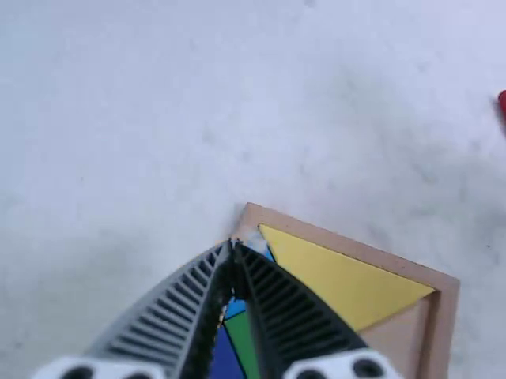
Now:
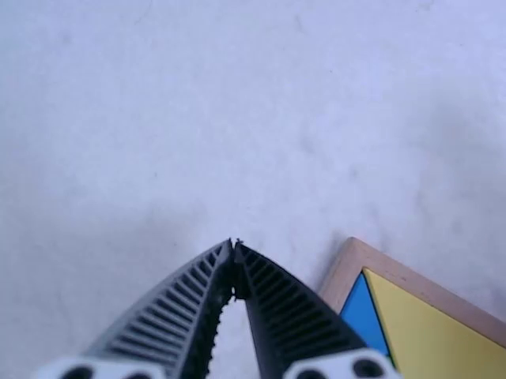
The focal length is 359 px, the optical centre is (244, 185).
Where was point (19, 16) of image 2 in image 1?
out of view
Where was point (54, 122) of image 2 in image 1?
out of view
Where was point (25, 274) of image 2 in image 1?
out of view
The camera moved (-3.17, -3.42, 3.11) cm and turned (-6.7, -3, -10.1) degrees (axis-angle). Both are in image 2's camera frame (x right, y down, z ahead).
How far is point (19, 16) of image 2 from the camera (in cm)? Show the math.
Match in image 1: out of view, so can't triangulate
Depth by eye ≈ 17.5 cm
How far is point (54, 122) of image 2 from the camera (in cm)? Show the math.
Match in image 1: out of view, so can't triangulate
Depth by eye ≈ 16.7 cm
